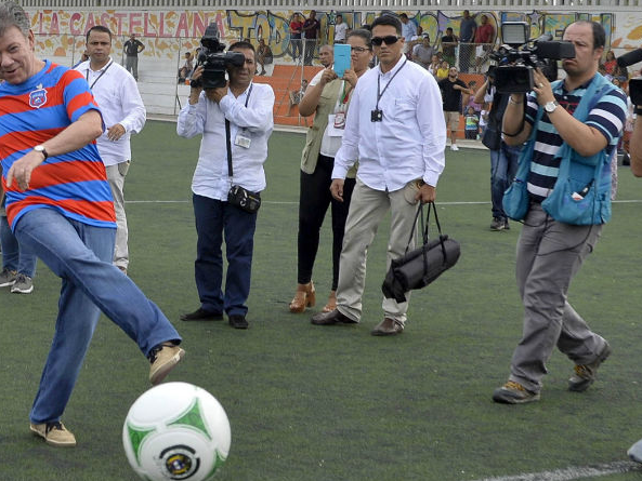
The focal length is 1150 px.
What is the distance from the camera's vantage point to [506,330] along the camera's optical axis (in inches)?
320

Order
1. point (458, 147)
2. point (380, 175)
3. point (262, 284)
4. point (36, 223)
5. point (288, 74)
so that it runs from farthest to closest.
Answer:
point (288, 74) > point (458, 147) > point (262, 284) > point (380, 175) > point (36, 223)

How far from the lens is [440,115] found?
778cm

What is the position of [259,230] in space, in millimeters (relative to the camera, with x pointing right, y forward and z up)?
(-676, 12636, 107)

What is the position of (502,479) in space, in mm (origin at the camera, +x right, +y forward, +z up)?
(770, 4893, -1014)

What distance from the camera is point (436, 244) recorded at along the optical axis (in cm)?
733

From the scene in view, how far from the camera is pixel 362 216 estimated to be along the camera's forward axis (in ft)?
25.7

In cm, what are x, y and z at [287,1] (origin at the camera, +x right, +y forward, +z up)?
(-121, 4172, 864)

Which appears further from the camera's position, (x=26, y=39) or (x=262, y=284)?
(x=262, y=284)

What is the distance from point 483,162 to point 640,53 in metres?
18.9

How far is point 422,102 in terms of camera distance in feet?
25.3

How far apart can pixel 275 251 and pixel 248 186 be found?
11.3 feet

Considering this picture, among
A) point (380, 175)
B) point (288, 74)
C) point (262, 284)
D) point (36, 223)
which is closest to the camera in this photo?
point (36, 223)

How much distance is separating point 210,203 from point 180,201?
7116 millimetres

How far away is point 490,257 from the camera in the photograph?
11.5m

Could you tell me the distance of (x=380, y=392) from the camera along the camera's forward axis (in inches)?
247

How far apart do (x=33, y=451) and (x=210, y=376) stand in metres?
1.61

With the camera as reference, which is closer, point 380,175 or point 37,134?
point 37,134

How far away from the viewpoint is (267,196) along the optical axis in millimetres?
16012

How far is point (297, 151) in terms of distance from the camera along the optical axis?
24755 millimetres

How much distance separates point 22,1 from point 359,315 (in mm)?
47135

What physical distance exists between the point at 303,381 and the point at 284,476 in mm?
1670

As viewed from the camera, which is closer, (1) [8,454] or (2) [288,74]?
(1) [8,454]
